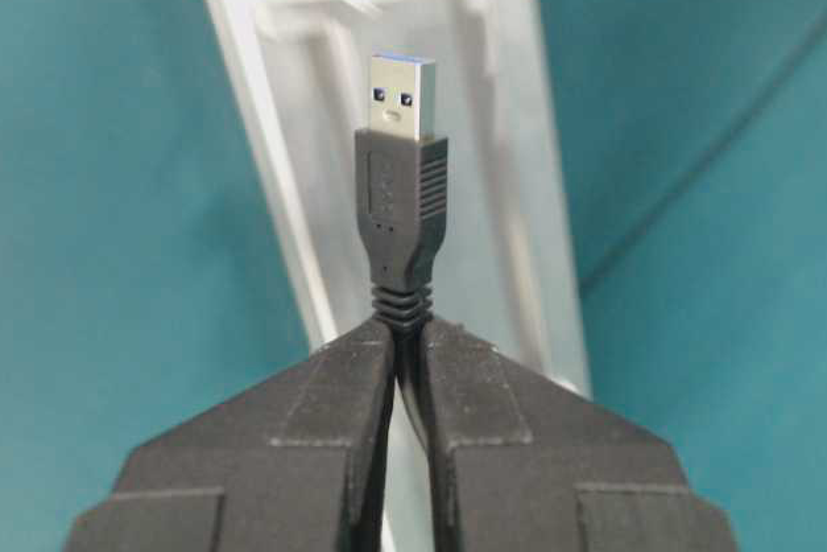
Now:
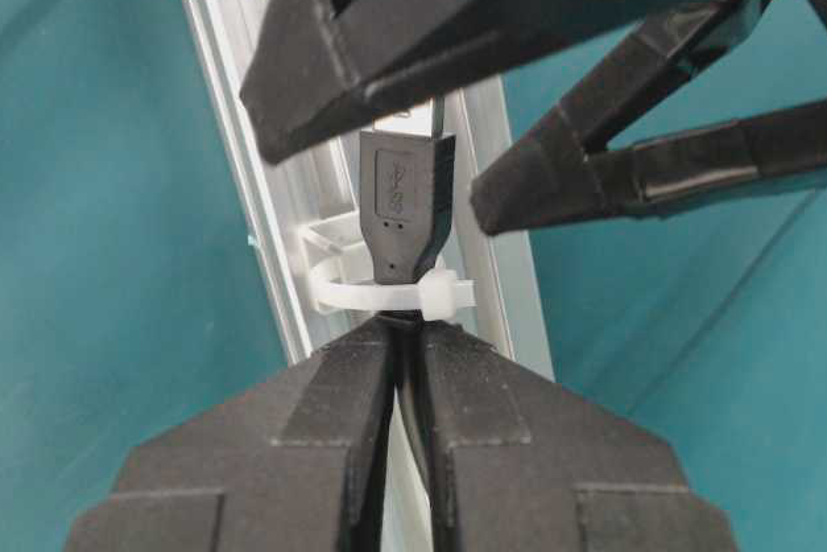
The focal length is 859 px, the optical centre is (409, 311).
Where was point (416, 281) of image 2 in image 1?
moved
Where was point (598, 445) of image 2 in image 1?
on the gripper
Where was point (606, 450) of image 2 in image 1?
on the gripper
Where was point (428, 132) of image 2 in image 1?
moved
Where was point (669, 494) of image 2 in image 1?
on the gripper
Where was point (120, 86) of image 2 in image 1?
out of view
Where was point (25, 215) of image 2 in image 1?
out of view
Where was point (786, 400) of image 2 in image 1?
out of view
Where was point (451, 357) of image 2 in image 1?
on the gripper
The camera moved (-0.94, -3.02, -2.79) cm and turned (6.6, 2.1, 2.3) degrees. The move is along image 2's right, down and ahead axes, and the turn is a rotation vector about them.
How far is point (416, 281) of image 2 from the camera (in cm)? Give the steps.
In image 1: it moved, so can't triangulate
Depth ~ 13.8 cm
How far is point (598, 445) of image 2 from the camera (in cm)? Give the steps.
In image 1: it moves with the camera, so can't triangulate
Depth ~ 9.2 cm
